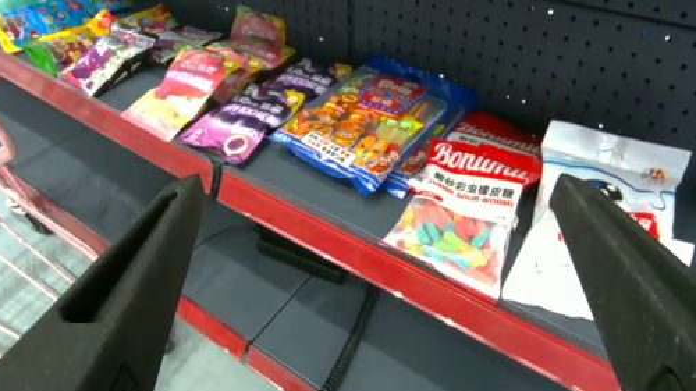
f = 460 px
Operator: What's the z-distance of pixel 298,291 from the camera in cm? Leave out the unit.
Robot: 93.1
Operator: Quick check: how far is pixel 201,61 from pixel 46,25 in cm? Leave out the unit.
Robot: 36.6
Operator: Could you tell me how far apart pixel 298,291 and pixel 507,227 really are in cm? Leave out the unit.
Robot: 55.5
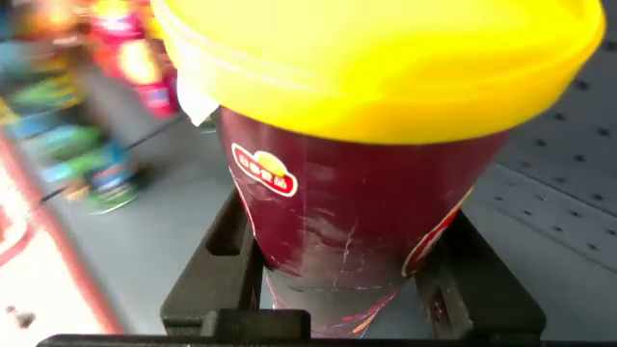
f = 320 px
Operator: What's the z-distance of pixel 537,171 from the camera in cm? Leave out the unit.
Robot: 26.5
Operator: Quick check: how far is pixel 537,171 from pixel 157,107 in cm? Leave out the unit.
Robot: 42.6
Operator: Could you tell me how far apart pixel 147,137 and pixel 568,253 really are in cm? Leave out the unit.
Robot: 45.7
